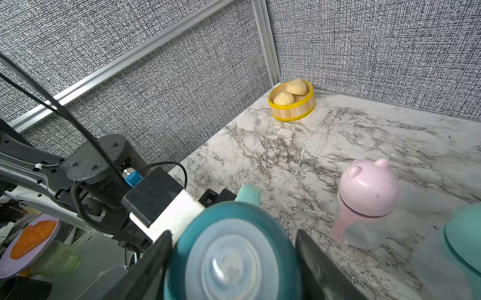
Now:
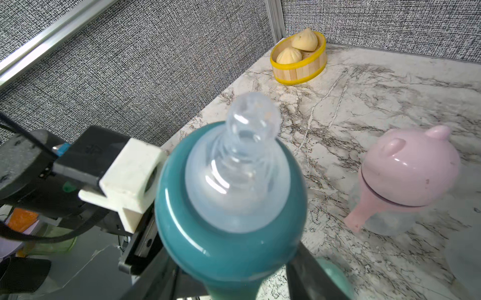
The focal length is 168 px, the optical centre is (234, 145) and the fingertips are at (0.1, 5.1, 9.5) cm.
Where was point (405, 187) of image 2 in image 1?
[365, 201]
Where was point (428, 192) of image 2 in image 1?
[379, 204]
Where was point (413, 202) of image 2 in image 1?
[372, 213]
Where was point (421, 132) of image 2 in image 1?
[372, 162]
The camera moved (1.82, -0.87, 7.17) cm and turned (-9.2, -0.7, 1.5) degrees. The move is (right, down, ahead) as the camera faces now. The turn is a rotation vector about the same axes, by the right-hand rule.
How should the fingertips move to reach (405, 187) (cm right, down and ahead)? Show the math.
Same point in image 1: (365, 201)
Lens distortion: small
With the camera's turn undone = (365, 201) rotated by (9.2, 0.7, -1.5) degrees = (364, 169)
Shift in x = 364 − 405 = -41 px
Pixels from centre = 364 − 234 = 130 px
Depth = (focal length × move right − pixels from centre × move ahead) ÷ shift = (168 × 1.82 − 130 × 7.17) ÷ (-41) = (305.76 − 932.1) ÷ (-41) = -626.34 ÷ (-41) = 15.3 cm
Right of the camera ≈ 15.7 cm
Down from the camera ≈ 3.6 cm
From the fingertips = (right, down, depth) − fingertips = (15.7, 3.6, 15.3) − (0.1, 5.1, 9.5) = (15.6, -1.5, 5.8) cm
Would the fingertips close on that exact spot? no
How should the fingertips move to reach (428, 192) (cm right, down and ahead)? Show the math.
Same point in image 1: (379, 204)
Lens distortion: small
With the camera's turn undone = (379, 204) rotated by (9.2, 0.7, -1.5) degrees = (378, 172)
Shift in x = 378 − 428 = -50 px
Pixels from centre = 378 − 234 = 144 px
Depth = (focal length × move right − pixels from centre × move ahead) ÷ shift = (168 × 1.82 − 144 × 7.17) ÷ (-50) = (305.76 − 1032.48) ÷ (-50) = -726.72 ÷ (-50) = 14.5 cm
Right of the camera ≈ 16.8 cm
Down from the camera ≈ 3.8 cm
From the fingertips = (right, down, depth) − fingertips = (16.8, 3.8, 14.5) − (0.1, 5.1, 9.5) = (16.7, -1.3, 5.0) cm
Would the fingertips close on that exact spot? no
